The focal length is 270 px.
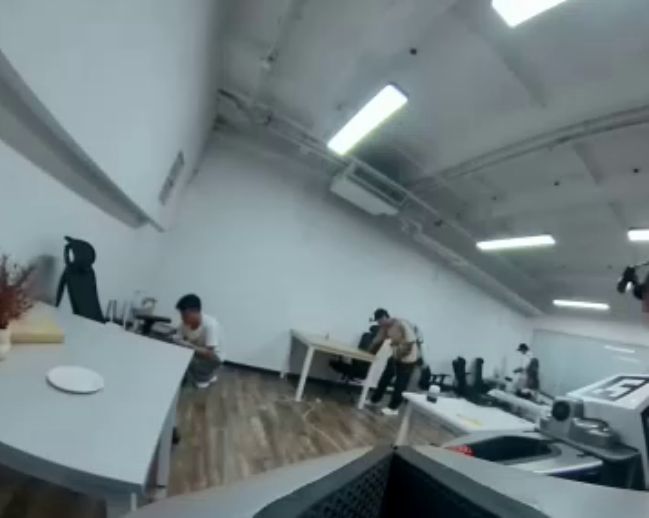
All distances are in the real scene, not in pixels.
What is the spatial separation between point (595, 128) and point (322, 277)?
3677 millimetres

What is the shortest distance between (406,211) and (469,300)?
2505mm

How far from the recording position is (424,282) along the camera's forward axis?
470.2 cm

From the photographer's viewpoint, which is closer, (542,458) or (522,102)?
(542,458)

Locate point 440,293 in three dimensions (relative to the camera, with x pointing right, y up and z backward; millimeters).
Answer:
(2161, -608, -4805)

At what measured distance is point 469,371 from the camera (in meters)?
4.885

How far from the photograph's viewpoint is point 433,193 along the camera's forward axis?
13.343ft

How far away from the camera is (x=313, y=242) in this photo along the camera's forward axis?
13.331 feet

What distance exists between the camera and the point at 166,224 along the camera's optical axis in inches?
125.22

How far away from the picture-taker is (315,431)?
7.500 feet

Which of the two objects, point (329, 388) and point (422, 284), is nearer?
point (329, 388)

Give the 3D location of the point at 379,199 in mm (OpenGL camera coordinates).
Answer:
(722, 835, -3746)

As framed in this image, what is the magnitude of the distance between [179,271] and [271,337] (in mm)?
1479

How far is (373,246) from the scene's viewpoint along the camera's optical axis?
4.394 m

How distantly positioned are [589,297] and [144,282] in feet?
25.248

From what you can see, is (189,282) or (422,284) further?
(422,284)

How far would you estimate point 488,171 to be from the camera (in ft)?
10.262
